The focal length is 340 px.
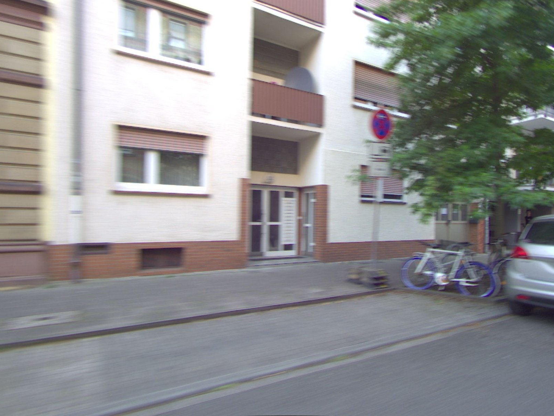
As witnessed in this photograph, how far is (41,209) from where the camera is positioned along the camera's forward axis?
6559mm

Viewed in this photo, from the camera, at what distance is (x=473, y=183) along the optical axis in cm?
567

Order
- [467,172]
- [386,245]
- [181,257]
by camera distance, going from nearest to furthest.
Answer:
[467,172]
[181,257]
[386,245]

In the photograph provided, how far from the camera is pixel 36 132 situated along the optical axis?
6.49 metres

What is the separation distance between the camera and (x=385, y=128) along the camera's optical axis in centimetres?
672

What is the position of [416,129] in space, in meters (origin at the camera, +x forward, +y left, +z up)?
(8.00, -3.32, 1.80)

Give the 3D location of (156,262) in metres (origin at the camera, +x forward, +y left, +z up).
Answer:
(7.66, 2.67, -1.16)

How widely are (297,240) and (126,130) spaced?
578 centimetres

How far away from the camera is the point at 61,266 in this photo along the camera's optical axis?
22.0ft

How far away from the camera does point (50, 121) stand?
6636mm

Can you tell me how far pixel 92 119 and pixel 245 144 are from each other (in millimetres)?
3282

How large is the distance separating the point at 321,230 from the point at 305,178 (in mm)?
1647

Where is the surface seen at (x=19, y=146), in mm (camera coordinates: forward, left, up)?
(6377, 4675, 1067)

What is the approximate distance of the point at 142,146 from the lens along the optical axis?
24.8 feet

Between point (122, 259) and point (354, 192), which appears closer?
point (122, 259)

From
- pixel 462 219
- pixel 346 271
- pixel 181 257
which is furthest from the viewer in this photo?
pixel 462 219

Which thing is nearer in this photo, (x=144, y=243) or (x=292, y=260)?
(x=144, y=243)

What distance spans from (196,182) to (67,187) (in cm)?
263

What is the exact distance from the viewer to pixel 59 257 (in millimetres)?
6682

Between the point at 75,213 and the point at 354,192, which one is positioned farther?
the point at 354,192

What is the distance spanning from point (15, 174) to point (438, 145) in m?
8.10

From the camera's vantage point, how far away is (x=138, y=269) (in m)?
7.28

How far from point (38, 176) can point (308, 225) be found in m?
6.84
